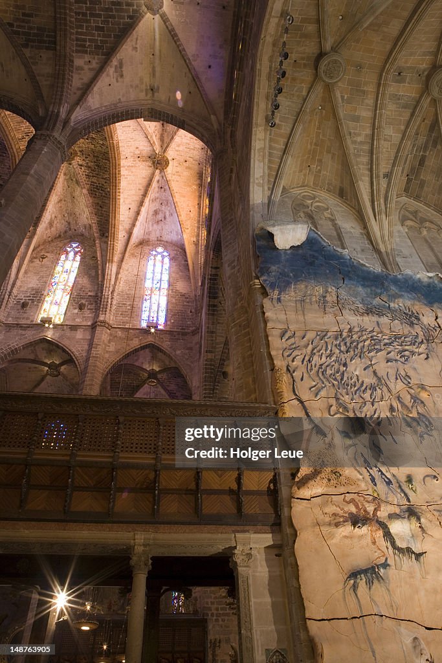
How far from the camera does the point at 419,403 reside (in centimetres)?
664

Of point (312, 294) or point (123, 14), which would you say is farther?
point (123, 14)

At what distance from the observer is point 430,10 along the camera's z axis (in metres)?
9.31

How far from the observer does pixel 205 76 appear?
12.6 m

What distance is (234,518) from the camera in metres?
5.46

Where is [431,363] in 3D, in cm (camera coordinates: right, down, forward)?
(346, 53, 719)

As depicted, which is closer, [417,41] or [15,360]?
[417,41]

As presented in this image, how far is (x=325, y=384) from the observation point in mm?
6566

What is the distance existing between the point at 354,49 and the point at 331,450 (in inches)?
361

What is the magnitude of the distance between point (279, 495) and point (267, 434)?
0.82m

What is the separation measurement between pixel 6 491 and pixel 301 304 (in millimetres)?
5154

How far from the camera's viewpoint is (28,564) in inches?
245

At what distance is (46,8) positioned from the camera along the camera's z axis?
11719mm

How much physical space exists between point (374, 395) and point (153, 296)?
1261 centimetres

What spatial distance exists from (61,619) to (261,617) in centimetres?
1041

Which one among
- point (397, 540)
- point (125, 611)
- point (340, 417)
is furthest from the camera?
point (125, 611)

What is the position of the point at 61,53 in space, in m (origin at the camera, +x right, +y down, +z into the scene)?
(-4.36, -7.61, 11.96)

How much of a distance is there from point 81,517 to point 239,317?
436 cm

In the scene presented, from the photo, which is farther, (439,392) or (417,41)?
(417,41)

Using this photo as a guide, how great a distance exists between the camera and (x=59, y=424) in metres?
5.89

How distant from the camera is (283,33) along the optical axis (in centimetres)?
926

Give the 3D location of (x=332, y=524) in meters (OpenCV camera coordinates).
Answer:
(1.32, 2.30, 5.20)

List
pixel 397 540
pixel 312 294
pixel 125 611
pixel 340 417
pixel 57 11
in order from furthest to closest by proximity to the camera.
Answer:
pixel 125 611 > pixel 57 11 > pixel 312 294 > pixel 340 417 > pixel 397 540
